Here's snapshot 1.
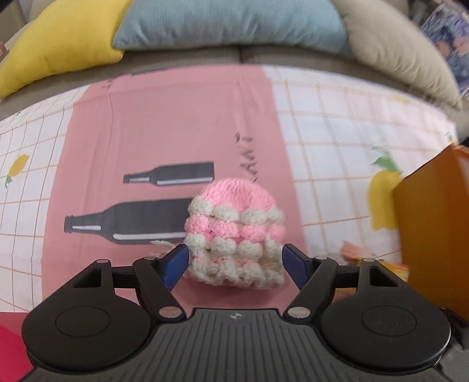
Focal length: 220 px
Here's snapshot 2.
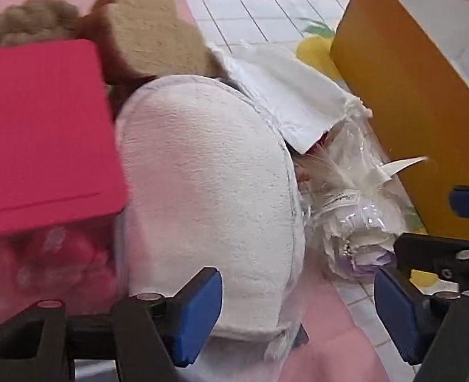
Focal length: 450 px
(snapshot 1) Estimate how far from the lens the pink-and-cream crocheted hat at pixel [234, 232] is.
16.8 cm
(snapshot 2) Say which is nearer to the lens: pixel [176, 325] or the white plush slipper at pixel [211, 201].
Pixel [176, 325]
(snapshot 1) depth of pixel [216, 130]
24.5 cm
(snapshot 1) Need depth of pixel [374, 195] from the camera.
23.1 cm
